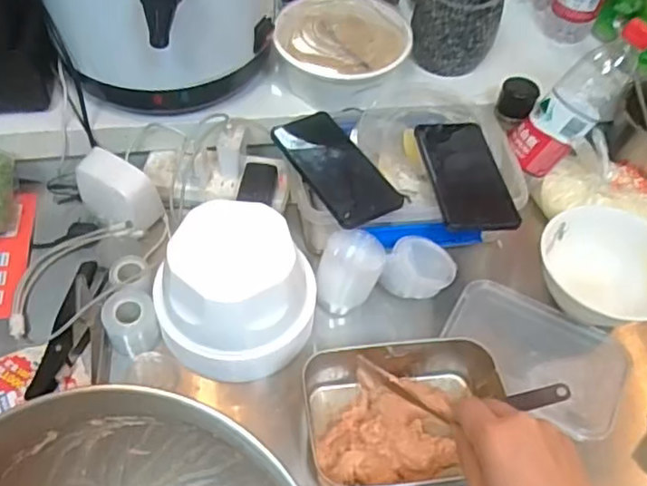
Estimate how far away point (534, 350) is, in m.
0.657
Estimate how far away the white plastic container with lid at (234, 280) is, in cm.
63.4
